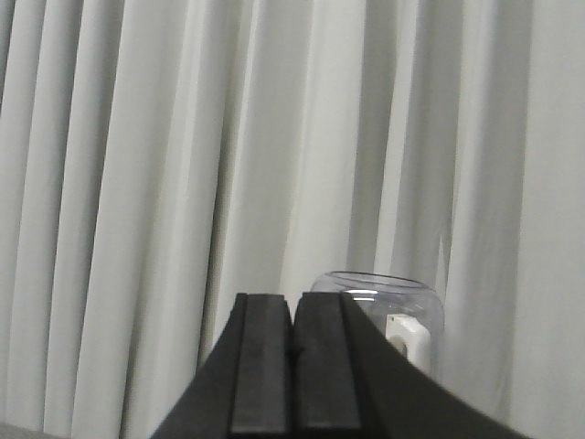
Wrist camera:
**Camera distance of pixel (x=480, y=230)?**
73.4 cm.

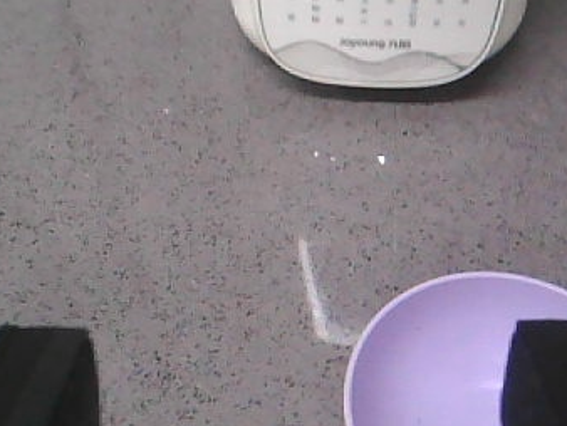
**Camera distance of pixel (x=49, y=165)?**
53.2 cm.

